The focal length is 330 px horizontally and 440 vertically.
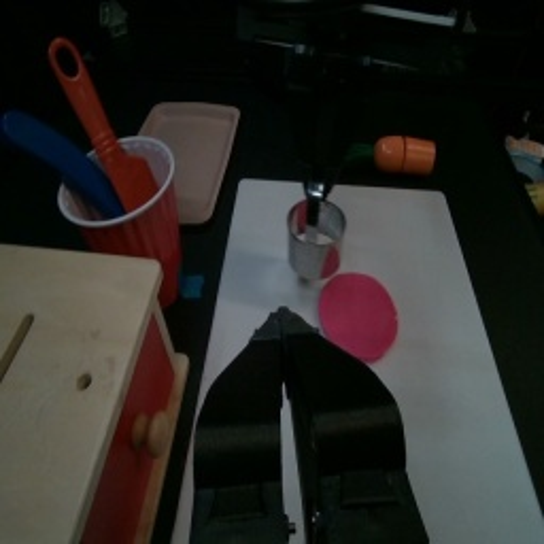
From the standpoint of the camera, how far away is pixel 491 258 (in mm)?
375

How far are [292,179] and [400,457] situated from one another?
1.327 feet

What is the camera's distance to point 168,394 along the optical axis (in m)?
0.289

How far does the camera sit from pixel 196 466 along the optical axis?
70mm

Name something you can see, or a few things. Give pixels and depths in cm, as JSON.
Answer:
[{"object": "cutting board", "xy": [455, 372], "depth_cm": 30.4}, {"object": "box", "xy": [62, 321], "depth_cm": 21.3}]

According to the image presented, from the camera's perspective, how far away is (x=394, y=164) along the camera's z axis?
1.443ft

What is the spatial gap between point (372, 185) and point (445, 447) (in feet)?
0.857

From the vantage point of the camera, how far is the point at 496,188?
437 millimetres

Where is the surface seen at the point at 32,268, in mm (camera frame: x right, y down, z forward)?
(-172, -2, 236)

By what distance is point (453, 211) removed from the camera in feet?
1.366

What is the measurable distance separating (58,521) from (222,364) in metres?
0.170

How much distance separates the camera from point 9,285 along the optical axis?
22.9 centimetres

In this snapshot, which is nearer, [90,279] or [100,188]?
[90,279]

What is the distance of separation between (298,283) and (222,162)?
197mm

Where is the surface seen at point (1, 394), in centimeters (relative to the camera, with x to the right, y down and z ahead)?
(-15.6, 5.2, 18.8)

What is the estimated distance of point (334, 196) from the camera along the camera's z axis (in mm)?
435

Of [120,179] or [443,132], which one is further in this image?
[443,132]
